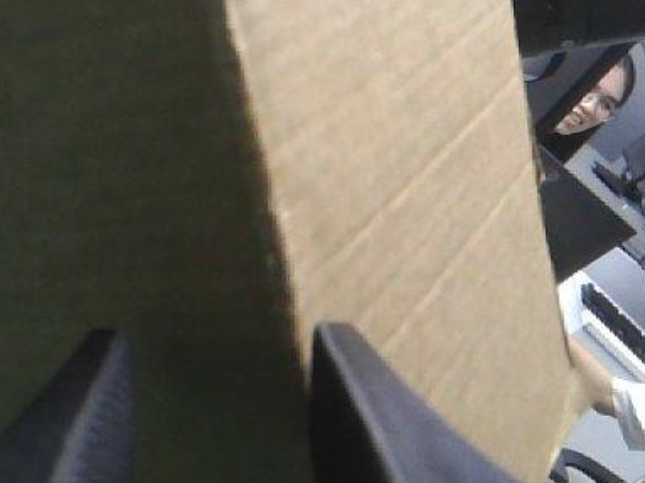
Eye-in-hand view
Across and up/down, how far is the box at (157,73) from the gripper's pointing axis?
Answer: 0.4 inches left, 1.7 inches up
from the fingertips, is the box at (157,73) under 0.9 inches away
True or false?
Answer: false
